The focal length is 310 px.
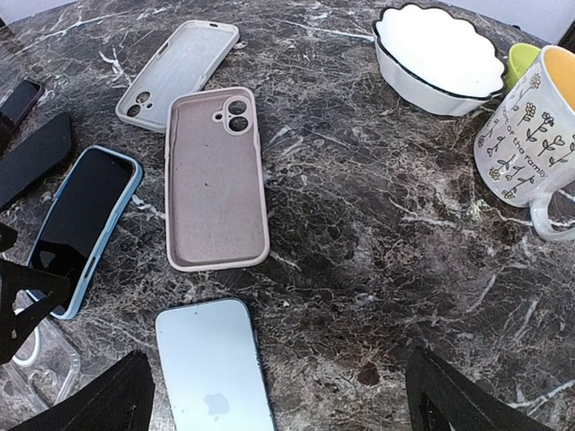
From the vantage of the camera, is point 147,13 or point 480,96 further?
point 147,13

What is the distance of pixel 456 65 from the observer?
0.847 ft

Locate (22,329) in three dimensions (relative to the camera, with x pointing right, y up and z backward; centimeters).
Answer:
(-16.6, -7.4, -14.2)

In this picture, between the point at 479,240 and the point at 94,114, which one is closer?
the point at 479,240

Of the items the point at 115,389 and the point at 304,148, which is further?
the point at 304,148

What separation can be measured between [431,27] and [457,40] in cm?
3.1

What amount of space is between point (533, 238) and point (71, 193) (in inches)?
16.51

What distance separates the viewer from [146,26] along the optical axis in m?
0.323

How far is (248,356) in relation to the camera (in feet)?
0.629

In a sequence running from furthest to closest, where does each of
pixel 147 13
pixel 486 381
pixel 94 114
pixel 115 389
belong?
pixel 147 13, pixel 94 114, pixel 486 381, pixel 115 389

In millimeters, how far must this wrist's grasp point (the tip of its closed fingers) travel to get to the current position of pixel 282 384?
116

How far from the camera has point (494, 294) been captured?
0.656ft

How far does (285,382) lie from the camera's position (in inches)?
7.51

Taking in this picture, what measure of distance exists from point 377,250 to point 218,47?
0.256m

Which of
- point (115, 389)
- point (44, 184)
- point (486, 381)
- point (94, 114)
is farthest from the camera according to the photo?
point (94, 114)

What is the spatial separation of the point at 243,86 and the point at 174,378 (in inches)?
10.07

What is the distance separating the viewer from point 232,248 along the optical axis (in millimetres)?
217

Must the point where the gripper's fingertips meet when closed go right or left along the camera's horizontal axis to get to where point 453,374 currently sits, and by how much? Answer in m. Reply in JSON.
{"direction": "right", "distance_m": 0.050}

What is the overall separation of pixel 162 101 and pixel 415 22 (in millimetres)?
270

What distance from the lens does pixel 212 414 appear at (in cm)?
17.9

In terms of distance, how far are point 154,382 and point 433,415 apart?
7.59 inches

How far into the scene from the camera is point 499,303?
197mm

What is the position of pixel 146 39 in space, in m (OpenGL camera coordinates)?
(-0.163, 0.219, -0.313)

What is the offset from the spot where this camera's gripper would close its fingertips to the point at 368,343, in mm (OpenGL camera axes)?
(62, -37, -103)

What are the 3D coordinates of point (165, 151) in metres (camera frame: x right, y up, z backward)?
(-0.091, 0.052, -0.232)

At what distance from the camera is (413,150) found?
24.4 cm

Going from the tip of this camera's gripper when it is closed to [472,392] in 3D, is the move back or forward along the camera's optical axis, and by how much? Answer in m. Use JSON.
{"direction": "back", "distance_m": 0.033}
